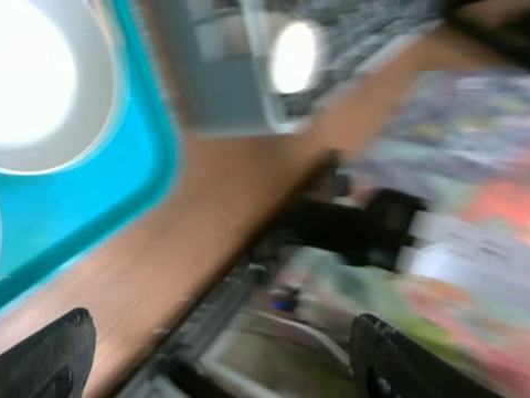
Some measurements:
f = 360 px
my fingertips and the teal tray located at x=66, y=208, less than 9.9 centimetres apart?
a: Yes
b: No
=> b
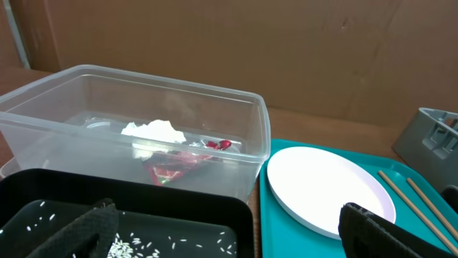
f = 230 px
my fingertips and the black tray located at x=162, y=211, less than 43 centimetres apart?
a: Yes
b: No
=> a
